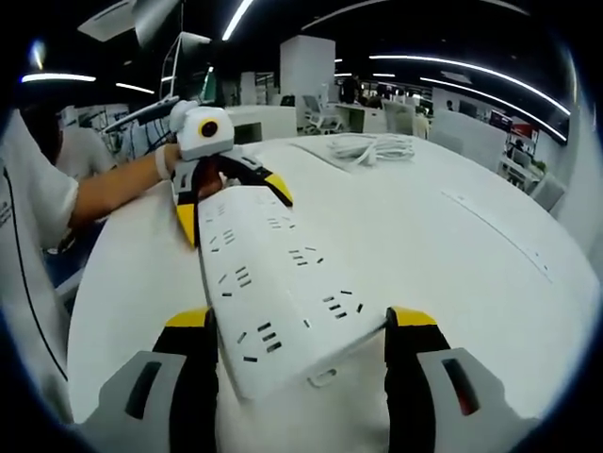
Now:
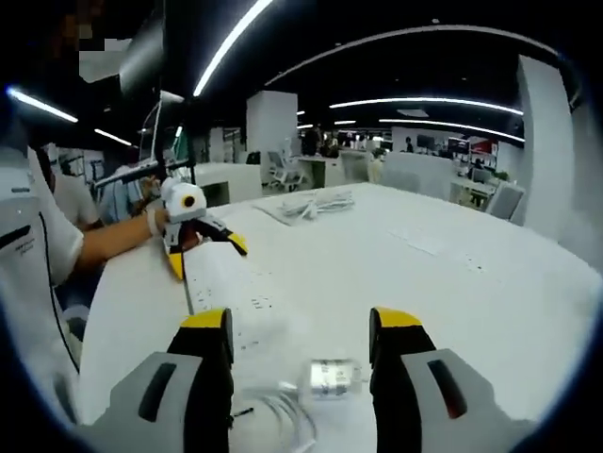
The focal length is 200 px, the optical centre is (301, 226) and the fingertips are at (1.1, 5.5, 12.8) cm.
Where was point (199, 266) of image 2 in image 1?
[220, 220]
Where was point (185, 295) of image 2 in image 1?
[198, 260]
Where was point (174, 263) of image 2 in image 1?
[184, 218]
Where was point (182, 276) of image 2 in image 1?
[194, 236]
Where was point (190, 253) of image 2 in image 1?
[209, 202]
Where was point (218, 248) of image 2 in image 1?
[249, 195]
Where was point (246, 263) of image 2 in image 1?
[289, 215]
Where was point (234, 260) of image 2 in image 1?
[272, 211]
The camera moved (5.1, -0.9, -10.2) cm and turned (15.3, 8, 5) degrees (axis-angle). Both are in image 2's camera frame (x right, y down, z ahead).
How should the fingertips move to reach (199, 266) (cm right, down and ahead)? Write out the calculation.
In image 1: (220, 220)
Lens distortion: too large to triangulate
Estimated depth ≈ 26.7 cm
Right of the camera ≈ -15.3 cm
Down from the camera ≈ 5.9 cm
Offset = (right, down, depth) - fingertips = (-15.3, 5.9, 26.7) - (1.1, 5.5, 12.8) = (-16.4, 0.4, 13.9) cm
Between the fingers? no
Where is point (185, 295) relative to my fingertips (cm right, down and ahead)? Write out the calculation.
In image 1: (198, 260)
Lens distortion: too large to triangulate
Estimated depth ≈ 23.9 cm
Right of the camera ≈ -16.7 cm
Down from the camera ≈ 9.9 cm
Offset = (right, down, depth) - fingertips = (-16.7, 9.9, 23.9) - (1.1, 5.5, 12.8) = (-17.8, 4.4, 11.1) cm
Between the fingers? no
